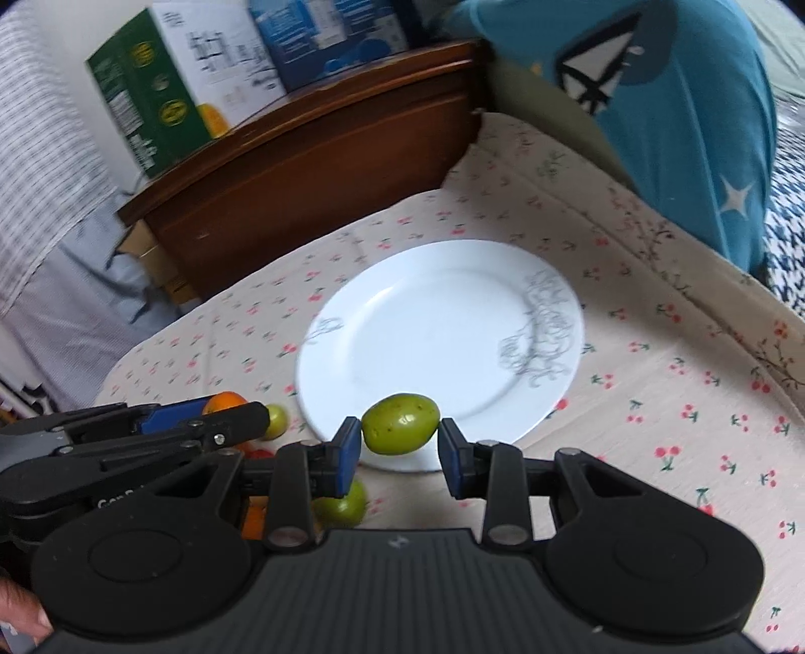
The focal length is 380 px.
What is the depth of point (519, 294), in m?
0.266
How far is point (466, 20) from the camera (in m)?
0.306
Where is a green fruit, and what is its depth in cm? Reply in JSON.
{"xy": [403, 421], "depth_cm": 14.4}
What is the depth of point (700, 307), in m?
0.174
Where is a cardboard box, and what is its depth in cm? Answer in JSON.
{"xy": [182, 73], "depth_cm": 27.5}
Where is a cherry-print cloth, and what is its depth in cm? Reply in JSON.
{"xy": [686, 391], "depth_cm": 17.3}
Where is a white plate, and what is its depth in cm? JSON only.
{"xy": [473, 325], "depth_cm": 26.5}
